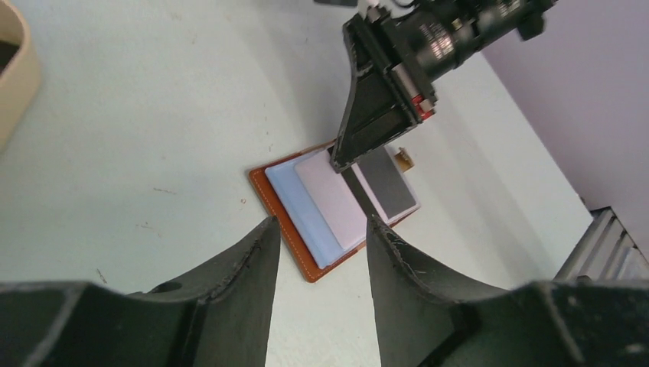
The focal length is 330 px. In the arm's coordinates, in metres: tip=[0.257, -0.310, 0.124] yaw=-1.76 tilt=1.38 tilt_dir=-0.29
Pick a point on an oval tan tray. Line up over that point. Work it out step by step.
Oval tan tray: at (21, 73)
Where the gripper would land: (248, 273)
Offset right in the image ≈ -0.157 m
Offset up in the image ≈ 0.094 m
Image right, in the arm's axes = (cos(yaw), sin(yaw)) = (cos(-1.76), sin(-1.76)) = (-0.188, -0.982)
Image up, in the arm's axes = (-sin(yaw), cos(yaw)) = (0.982, -0.188)
Move = offset right * image right + offset up * image up = -0.157 * (-0.188, -0.982) + 0.094 * (0.982, -0.188) = (0.122, 0.137) m
Goal = tip + move = (0.257, -0.310) + (0.122, 0.137) = (0.379, -0.173) m
Length of the move = sqrt(0.122^2 + 0.137^2) = 0.183 m
Lined up before the move (within 0.02 m)? 0.183 >= 0.02, so no
